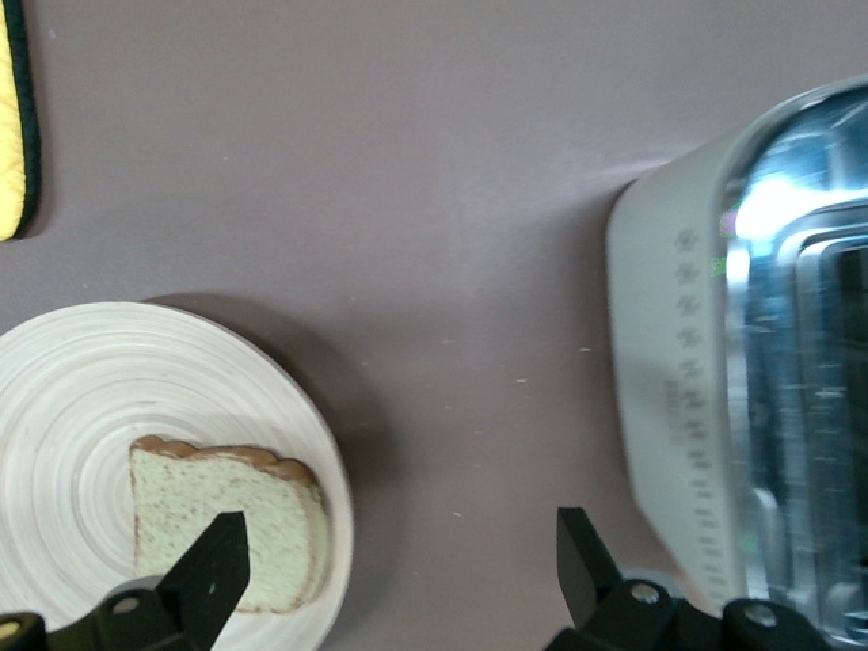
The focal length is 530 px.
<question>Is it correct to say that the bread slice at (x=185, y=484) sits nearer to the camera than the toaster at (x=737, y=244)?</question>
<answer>No</answer>
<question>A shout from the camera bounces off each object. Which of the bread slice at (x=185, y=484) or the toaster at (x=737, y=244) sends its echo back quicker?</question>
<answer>The toaster</answer>
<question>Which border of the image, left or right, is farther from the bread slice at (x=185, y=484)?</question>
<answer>Right</answer>
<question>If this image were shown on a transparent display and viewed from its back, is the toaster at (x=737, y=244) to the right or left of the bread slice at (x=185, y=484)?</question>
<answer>Left</answer>
